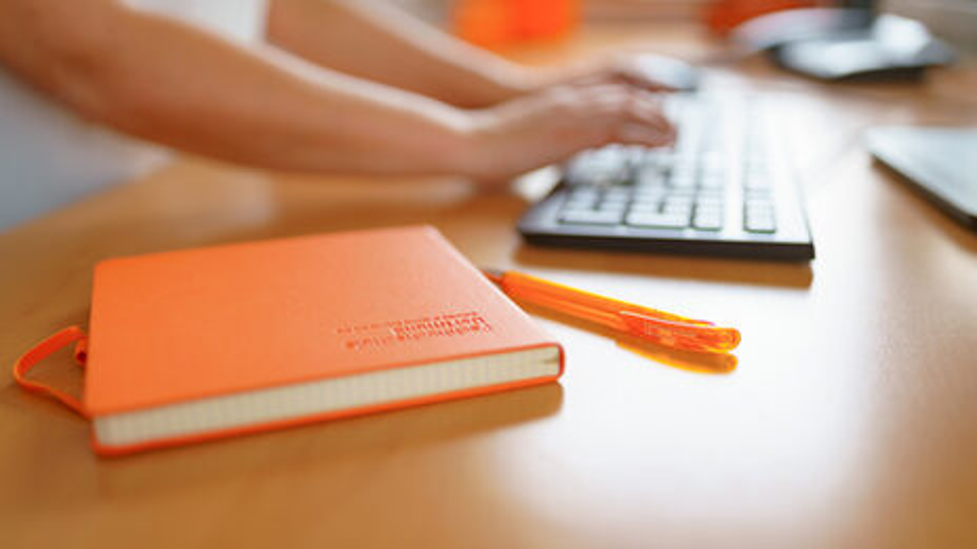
Question: In this image, which is closer: the orange notebook or the computer keyboard at pixel (685, 190)?
Answer: the orange notebook

Question: What's the minimum gripper opening that fits around the orange ballpoint pen?
Answer: 1.3 cm

Question: please estimate depth for the keyboard key at pixel (590, 217)
Answer: 63.2 cm

